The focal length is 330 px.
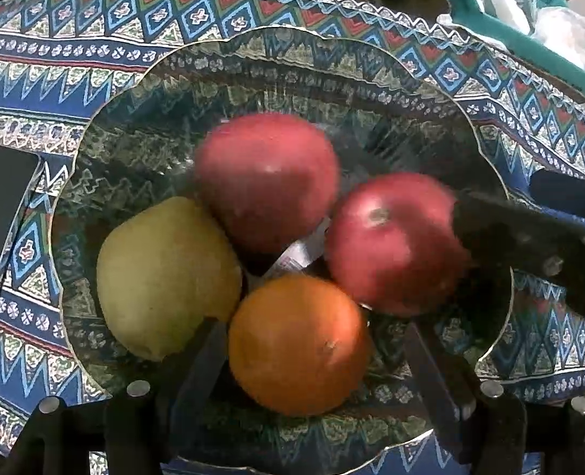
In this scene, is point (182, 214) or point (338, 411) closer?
point (182, 214)

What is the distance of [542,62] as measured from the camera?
350 millimetres

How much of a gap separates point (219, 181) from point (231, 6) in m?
0.180

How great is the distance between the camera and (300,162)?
13.8cm

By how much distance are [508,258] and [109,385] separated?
15.9cm

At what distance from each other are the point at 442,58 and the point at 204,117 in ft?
0.676

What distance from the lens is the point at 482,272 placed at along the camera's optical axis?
0.159m

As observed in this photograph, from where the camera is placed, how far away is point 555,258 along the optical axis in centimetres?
6.2

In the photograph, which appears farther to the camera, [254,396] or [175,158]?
[175,158]

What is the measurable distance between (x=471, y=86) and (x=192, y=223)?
0.235 m

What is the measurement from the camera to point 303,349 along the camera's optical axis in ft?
0.405

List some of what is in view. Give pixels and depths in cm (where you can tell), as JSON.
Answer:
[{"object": "yellow-green fruit", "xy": [165, 271], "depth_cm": 12.5}, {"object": "patterned glass bowl", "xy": [293, 33]}, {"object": "red apple", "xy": [267, 180], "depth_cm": 13.6}]

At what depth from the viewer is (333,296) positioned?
0.455ft

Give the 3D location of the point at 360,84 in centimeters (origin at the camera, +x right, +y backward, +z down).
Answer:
(4.4, -20.1, -10.2)

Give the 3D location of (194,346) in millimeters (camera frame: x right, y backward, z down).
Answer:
(-30, -94, 33)

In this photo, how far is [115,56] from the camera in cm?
20.6

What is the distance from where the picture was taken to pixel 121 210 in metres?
0.190

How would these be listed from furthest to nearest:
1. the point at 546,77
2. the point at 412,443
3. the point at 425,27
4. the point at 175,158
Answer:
the point at 546,77 → the point at 425,27 → the point at 175,158 → the point at 412,443
